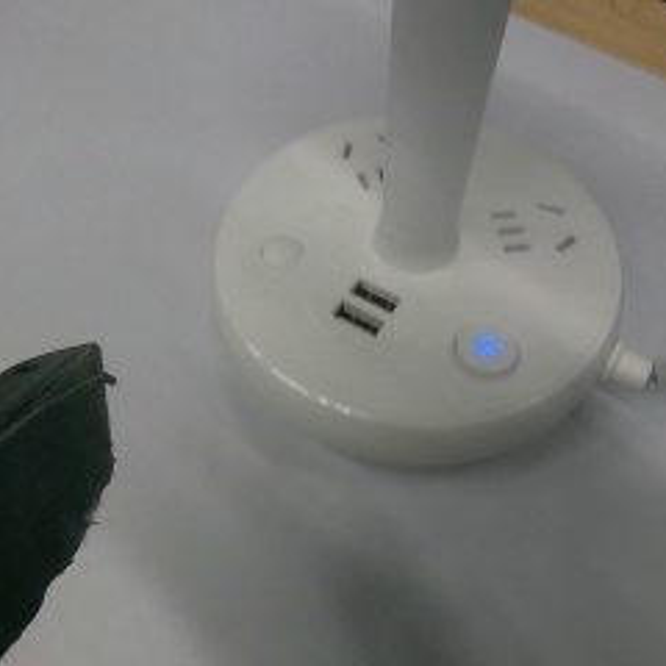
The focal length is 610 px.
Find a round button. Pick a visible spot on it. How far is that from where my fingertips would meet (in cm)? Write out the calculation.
Where the fingertips would meet: pixel (388, 367), depth ≈ 11.2 cm
Round button: pixel (487, 348), depth ≈ 15.1 cm
Ahead = object depth − fingertip depth = 15.1 − 11.2 = 3.9 cm
Right of the fingertips ≈ 2.8 cm
Down from the fingertips ≈ -0.3 cm
Straight-line distance = √(ahead² + right² + down²) = √(3.9² + 2.8² + (-0.3)²) = 4.8 cm
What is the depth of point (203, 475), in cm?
16.6
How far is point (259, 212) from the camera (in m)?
0.178
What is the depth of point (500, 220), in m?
0.175
